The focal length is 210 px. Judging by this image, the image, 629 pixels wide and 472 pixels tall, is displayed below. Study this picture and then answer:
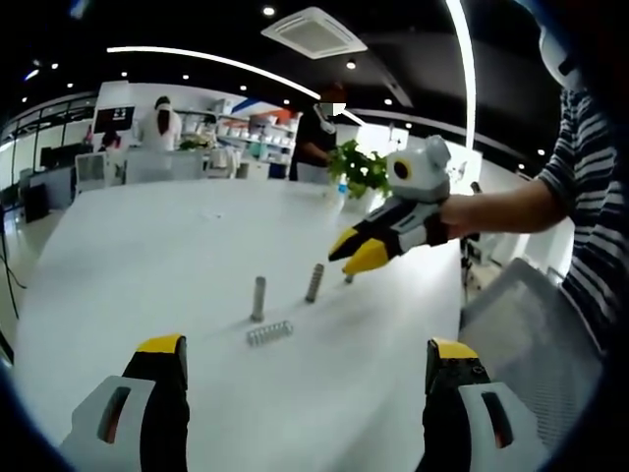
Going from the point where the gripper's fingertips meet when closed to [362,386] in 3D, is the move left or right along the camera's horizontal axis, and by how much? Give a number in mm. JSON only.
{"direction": "right", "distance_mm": 47}

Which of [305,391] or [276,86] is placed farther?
[276,86]

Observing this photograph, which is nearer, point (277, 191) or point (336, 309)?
point (336, 309)

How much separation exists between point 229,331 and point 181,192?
70.3cm

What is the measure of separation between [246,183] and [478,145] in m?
5.15

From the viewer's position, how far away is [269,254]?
1.289ft

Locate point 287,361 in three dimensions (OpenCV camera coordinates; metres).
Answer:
(-0.025, 0.120, 0.188)

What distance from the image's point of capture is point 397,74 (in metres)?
2.59

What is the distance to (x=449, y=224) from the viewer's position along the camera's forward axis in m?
0.23

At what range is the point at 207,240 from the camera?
1.260ft

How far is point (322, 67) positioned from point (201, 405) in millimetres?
4662

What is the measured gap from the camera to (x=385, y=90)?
341.5cm

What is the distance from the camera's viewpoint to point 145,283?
0.723 ft

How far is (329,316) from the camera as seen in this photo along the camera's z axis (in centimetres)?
26.9

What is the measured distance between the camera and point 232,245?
1.280ft

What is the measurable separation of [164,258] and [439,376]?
379 millimetres

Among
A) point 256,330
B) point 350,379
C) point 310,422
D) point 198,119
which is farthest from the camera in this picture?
point 198,119

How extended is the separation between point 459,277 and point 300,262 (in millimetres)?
464

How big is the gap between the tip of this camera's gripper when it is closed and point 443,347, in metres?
0.07

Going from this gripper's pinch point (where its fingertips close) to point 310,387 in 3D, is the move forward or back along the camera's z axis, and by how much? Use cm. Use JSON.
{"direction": "forward", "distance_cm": 4.7}

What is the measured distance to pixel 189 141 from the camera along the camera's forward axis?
8.637 ft

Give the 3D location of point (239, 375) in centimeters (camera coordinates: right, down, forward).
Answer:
(-6.7, 12.2, 15.8)

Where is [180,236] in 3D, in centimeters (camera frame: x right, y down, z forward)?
(-27.1, -1.6, 36.8)

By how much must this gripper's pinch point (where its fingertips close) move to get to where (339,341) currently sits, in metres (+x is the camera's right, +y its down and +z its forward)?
(0.029, 0.057, 0.111)

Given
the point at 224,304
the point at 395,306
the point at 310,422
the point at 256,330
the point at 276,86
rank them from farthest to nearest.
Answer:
the point at 276,86 → the point at 395,306 → the point at 224,304 → the point at 256,330 → the point at 310,422

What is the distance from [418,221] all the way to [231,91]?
5.48m

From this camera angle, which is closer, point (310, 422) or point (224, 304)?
point (310, 422)
